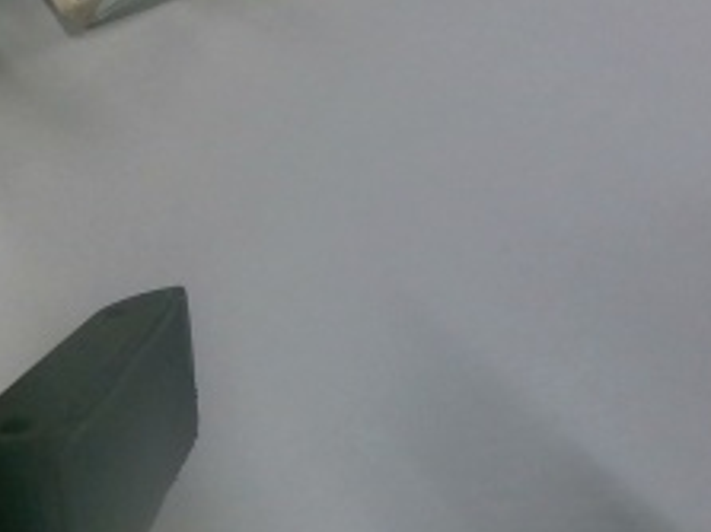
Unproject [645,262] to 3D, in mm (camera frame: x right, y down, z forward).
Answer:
(73, -1, 169)

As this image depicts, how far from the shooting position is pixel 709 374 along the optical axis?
0.484 ft

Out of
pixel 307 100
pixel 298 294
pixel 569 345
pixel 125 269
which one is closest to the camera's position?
pixel 569 345

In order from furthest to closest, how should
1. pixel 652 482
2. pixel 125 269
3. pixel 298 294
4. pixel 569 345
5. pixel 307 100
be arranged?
pixel 307 100 > pixel 125 269 > pixel 298 294 > pixel 569 345 > pixel 652 482

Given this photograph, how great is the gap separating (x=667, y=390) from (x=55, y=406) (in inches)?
4.95

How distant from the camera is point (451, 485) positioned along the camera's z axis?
0.478ft

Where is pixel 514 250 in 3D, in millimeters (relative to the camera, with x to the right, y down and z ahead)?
(42, -4, 181)

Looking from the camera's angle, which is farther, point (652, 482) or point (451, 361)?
point (451, 361)

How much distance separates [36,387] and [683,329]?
136mm

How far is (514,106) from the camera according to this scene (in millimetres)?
216

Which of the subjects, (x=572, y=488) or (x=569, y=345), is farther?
(x=569, y=345)

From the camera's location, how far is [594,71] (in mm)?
218

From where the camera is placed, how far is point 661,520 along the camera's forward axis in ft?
0.428

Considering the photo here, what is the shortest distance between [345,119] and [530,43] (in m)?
0.069

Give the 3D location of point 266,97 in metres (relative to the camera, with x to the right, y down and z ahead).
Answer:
(-0.031, -0.059, 0.247)

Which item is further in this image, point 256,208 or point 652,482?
point 256,208

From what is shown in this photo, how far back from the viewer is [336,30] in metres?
0.264

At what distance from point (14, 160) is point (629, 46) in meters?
0.216

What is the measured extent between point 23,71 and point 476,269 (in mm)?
215

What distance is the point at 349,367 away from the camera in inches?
6.69

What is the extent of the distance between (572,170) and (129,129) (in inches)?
6.05

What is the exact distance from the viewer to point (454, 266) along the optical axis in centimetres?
18.3

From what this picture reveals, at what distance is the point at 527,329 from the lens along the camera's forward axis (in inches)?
6.51
